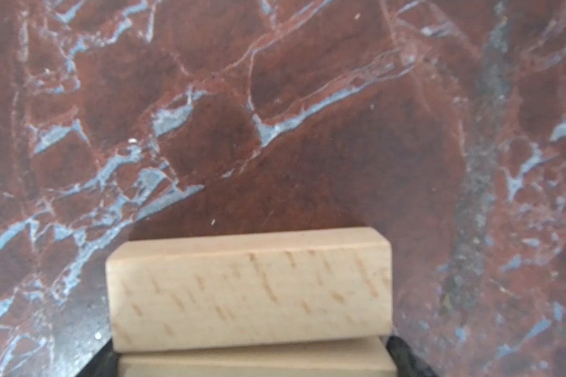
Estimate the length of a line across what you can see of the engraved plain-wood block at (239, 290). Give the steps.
True size ≈ 7.5 cm
Endpoints: (109, 298), (391, 281)
Size in the image = √((391 - 109)² + (298 - 281)²) = 283 px
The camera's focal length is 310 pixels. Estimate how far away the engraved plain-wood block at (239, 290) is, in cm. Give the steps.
Depth = focal length × true size / size in the image = 310 × 7.5 / 283 = 8.2 cm
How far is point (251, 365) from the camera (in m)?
0.081
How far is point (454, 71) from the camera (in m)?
0.093
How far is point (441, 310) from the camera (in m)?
0.100
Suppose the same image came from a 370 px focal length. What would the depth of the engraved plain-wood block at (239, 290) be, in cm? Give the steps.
Depth = focal length × true size / size in the image = 370 × 7.5 / 283 = 9.8 cm
